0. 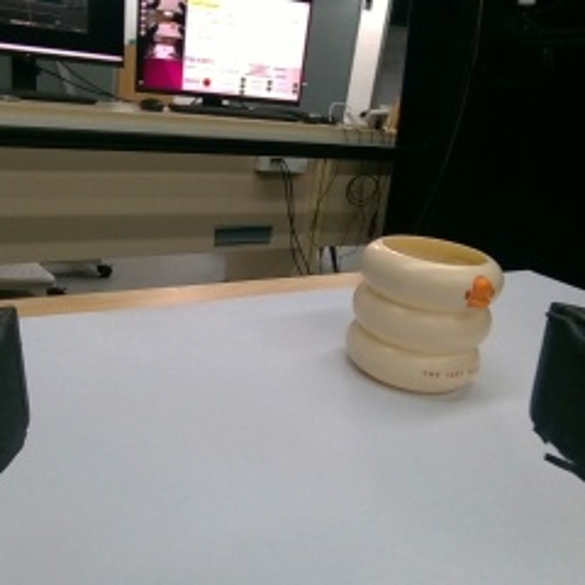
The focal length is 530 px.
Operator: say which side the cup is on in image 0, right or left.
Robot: right
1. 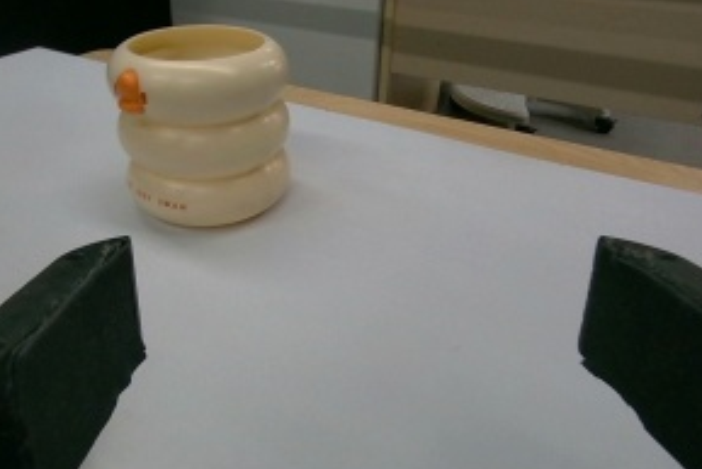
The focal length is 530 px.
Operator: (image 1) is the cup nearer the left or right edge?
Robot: left
